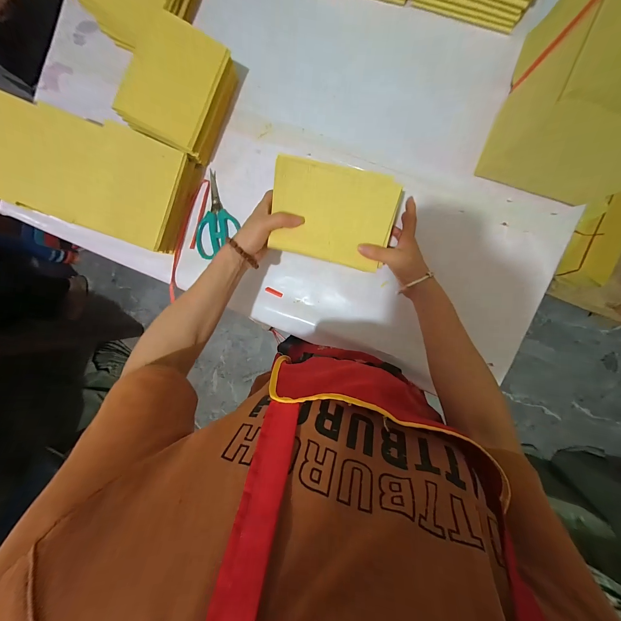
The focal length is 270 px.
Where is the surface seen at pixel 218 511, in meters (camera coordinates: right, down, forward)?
(-0.053, 0.116, 0.157)

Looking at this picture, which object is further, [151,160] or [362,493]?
[151,160]

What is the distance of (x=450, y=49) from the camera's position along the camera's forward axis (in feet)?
1.45

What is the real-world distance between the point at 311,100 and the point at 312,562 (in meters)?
0.60

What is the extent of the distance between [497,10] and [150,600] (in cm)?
73.6

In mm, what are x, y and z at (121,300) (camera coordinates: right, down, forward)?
(-1099, -56, 1571)

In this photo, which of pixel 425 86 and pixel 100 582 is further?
pixel 425 86

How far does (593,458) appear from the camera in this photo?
123.1 cm

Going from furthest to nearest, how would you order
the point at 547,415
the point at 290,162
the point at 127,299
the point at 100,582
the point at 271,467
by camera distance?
the point at 127,299
the point at 547,415
the point at 290,162
the point at 271,467
the point at 100,582

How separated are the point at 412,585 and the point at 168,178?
0.57 metres

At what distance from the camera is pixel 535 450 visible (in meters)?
1.29

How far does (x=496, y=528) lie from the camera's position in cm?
18.4

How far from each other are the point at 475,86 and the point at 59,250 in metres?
1.92

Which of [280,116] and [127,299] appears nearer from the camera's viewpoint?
[280,116]

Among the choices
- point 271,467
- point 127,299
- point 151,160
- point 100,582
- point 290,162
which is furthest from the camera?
point 127,299

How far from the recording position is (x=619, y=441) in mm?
1338

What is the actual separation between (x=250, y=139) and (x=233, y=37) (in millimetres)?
176

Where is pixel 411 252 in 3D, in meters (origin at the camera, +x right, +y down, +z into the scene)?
(0.139, -0.079, 0.371)

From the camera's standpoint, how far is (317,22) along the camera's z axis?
1.506ft

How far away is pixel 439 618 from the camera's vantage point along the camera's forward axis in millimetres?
132

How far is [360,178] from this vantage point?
35.6 cm

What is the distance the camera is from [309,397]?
220 mm

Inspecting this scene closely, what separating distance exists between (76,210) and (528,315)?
0.74m
